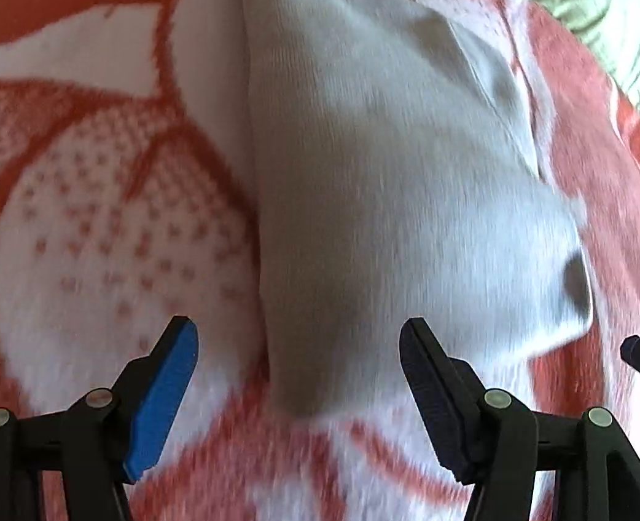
Query: Can you see an orange-and-white blanket? Answer yes or no.
Result: yes
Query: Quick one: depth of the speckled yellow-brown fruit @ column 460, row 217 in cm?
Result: not in frame
Query: Estimate depth: the spot at pixel column 417, row 149. Measure in cm.
Result: 16.9 cm
Query: Estimate how far from the lens the spot at pixel column 191, row 290 is. Measure in cm.
Result: 17.5 cm
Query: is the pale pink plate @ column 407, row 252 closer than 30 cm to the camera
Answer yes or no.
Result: not in frame
